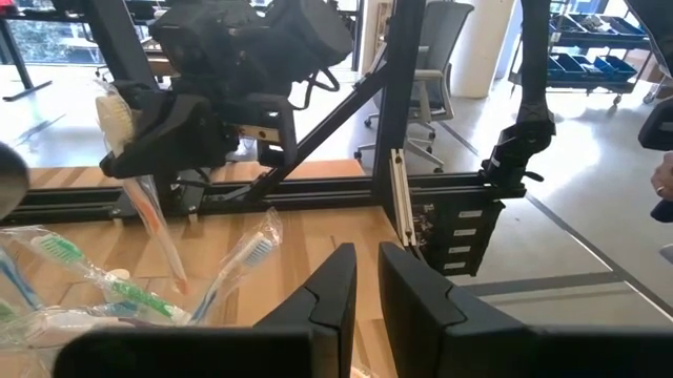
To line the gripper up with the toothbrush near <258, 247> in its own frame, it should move 70mm left and 69mm down.
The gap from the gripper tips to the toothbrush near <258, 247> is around 161mm.
